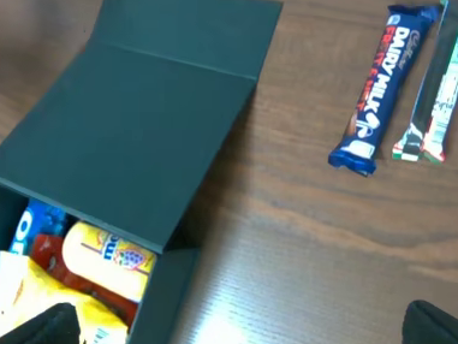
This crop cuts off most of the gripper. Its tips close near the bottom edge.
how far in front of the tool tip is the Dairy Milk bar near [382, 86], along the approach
0.248 m

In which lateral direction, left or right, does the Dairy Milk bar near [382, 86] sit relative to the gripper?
right

